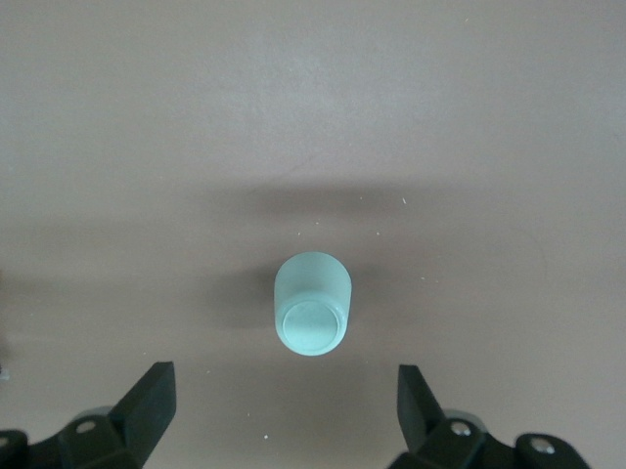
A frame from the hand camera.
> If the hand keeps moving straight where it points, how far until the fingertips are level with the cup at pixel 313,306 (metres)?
0.128
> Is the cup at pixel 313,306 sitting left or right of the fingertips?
right
